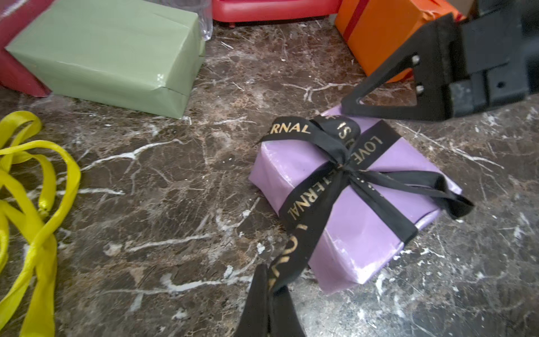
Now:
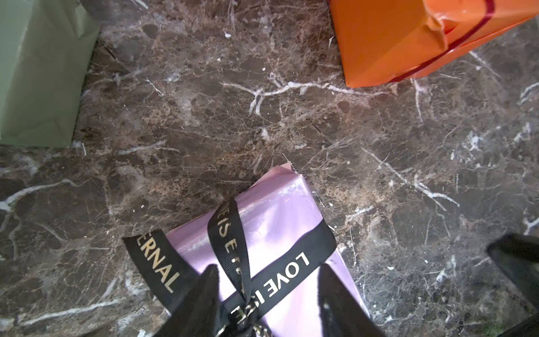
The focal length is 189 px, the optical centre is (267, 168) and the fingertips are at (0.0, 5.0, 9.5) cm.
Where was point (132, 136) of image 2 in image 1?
[223, 113]
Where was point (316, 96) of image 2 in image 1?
[350, 91]
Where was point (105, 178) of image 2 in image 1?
[203, 139]
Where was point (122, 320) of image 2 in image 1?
[212, 254]
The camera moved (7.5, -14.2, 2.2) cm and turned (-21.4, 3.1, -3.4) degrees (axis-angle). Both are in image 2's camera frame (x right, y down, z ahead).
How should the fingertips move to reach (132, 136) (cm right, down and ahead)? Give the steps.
Match in image 1: (223, 113)
Lens distortion: small
With the camera's turn undone = (223, 113) rotated by (21.4, -3.1, 3.4) degrees = (208, 17)
Shift in y = 17 - 136 = -119 px
Pixels from centre = 17 - 168 = -151 px
Depth = (focal length * move down - pixels from centre * move ahead) / shift = (189 * (-14.2) - (-151) * 2.2) / (-119) = (-2683.8 - (-332.2)) / (-119) = -2351.6 / (-119) = 19.8 cm
Right of the camera ~ -14.1 cm
Down from the camera ~ -3.1 cm
From the fingertips = (right, down, depth) - fingertips = (-14.1, -3.1, 19.8) - (0.0, 5.0, 9.5) = (-14.1, -8.1, 10.3) cm
Between the fingers? no
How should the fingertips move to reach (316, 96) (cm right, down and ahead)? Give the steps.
Match in image 1: (350, 91)
Lens distortion: small
With the camera's turn undone = (350, 91) rotated by (21.4, -3.1, 3.4) degrees = (366, -1)
Shift in y = -1 - 96 = -97 px
Pixels from centre = -1 - 168 = -169 px
Depth = (focal length * move down - pixels from centre * move ahead) / shift = (189 * (-14.2) - (-169) * 2.2) / (-97) = (-2683.8 - (-371.8)) / (-97) = -2312 / (-97) = 23.8 cm
Right of the camera ~ 6.2 cm
Down from the camera ~ -8.5 cm
From the fingertips = (right, down, depth) - fingertips = (6.2, -8.5, 23.8) - (0.0, 5.0, 9.5) = (6.2, -13.5, 14.3) cm
Between the fingers? no
